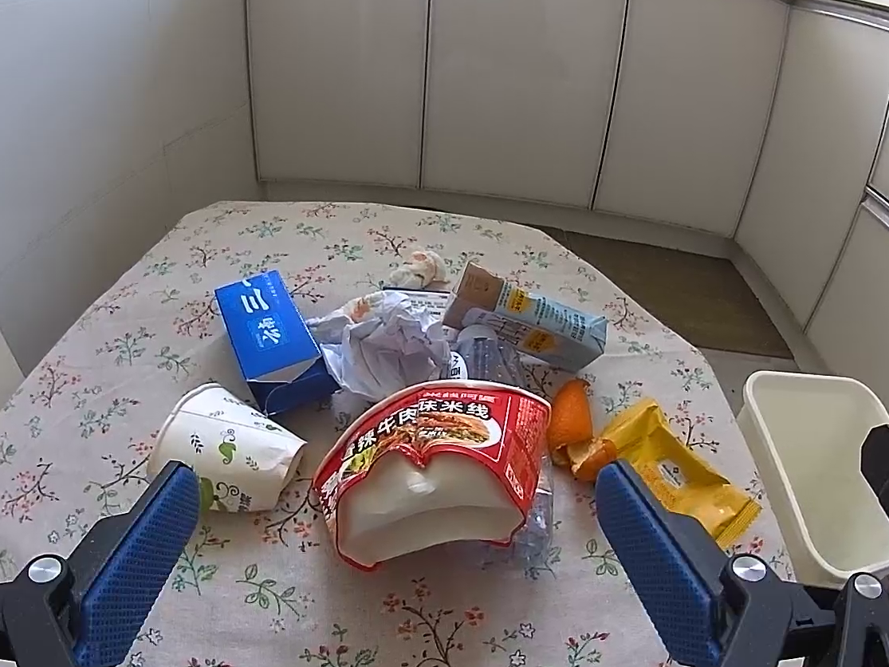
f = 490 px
Am I right that the blue box is wider than 100 mm? Format: JSON
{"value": false}
From where the camera stands, is the red noodle cup located at x=438, y=463 or the blue box closer? Format: JSON
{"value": "red noodle cup"}
